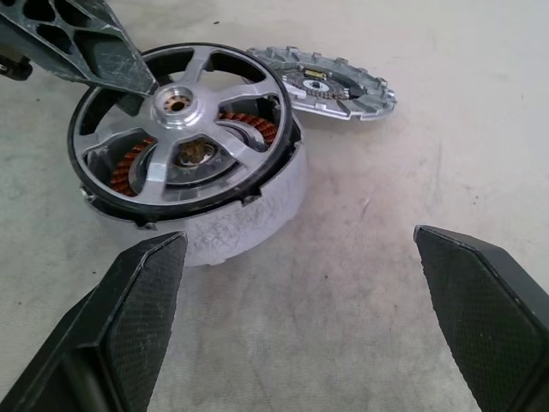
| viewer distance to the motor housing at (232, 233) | 111 mm |
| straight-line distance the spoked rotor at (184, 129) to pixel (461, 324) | 97 mm |
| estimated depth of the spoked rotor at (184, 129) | 114 mm |
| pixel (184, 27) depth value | 209 mm |
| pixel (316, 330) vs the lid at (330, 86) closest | pixel (316, 330) |
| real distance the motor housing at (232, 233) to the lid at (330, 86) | 99 mm |
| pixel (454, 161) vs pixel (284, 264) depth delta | 25 mm |
